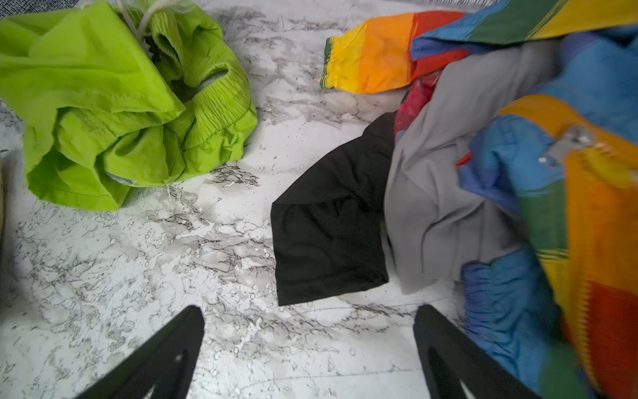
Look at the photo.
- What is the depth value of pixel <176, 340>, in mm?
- 78 mm
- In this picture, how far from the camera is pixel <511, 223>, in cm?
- 18.7 cm
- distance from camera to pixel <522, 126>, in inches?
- 5.1 in
